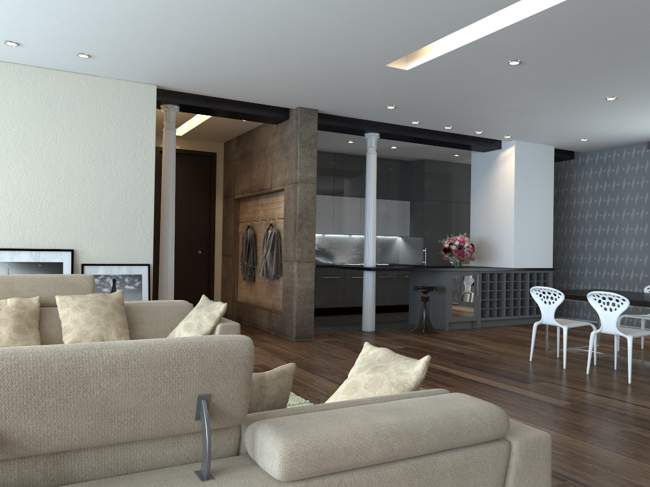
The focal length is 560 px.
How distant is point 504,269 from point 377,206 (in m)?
2.98

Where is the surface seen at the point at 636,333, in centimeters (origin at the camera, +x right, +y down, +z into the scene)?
(295, 85, 534)

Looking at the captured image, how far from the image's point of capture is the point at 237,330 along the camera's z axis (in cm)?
445

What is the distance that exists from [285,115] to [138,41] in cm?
268

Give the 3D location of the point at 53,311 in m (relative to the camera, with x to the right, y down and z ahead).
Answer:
(-2.12, 0.53, 4.39)

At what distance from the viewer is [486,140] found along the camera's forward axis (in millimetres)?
9133

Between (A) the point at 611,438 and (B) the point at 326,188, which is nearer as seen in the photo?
(A) the point at 611,438

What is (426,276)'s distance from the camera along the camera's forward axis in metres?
8.83

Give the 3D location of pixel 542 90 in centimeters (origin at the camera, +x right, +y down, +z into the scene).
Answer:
(243, -170, 628)

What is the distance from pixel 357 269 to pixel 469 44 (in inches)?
152

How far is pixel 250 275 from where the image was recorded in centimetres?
863

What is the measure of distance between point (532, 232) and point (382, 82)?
449 cm

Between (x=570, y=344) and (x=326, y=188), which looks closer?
(x=570, y=344)

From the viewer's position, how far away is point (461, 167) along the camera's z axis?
11.5m

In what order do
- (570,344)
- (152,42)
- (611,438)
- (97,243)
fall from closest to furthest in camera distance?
(611,438), (152,42), (97,243), (570,344)

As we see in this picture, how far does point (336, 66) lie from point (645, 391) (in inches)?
162

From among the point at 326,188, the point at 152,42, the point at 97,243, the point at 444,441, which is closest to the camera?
the point at 444,441

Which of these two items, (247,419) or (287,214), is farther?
(287,214)

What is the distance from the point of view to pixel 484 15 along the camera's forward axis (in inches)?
169

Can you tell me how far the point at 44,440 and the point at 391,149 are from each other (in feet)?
30.4

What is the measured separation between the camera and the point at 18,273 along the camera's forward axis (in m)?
5.60

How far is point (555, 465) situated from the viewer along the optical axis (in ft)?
10.3

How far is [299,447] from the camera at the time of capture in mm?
1437
